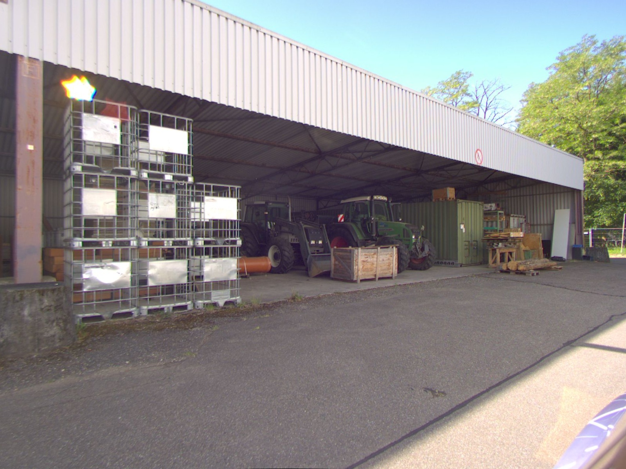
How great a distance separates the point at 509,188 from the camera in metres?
26.2

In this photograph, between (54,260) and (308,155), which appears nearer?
(54,260)

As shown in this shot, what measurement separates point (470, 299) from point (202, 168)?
14.0 metres

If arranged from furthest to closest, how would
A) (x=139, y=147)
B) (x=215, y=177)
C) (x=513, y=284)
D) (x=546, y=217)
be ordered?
(x=546, y=217) → (x=215, y=177) → (x=513, y=284) → (x=139, y=147)

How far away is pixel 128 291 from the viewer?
6922mm

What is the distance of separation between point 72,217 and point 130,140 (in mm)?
1716

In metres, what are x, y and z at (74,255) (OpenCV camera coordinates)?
(-4.47, 0.38, 7.01)

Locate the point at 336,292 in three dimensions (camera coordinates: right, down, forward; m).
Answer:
(0.55, 1.33, 9.32)

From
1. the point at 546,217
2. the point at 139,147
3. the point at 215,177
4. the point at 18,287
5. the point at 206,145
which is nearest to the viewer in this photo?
the point at 18,287

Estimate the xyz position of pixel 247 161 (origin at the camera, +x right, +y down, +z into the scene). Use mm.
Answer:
(-3059, -3274, 17883)

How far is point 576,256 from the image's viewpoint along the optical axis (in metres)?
22.8

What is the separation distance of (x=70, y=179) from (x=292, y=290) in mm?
5326

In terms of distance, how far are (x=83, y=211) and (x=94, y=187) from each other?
1.72 metres

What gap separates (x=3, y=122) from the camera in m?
11.5

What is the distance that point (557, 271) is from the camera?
15.2m

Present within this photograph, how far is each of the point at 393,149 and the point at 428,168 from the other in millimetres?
5127

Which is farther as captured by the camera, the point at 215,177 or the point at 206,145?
the point at 215,177

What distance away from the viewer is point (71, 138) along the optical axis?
5.77 m

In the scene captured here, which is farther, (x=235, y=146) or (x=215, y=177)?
(x=215, y=177)

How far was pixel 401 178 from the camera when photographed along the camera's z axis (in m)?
24.9

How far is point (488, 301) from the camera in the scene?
830cm

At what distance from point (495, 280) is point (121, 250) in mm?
10703

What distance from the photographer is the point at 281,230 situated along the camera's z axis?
48.4 feet
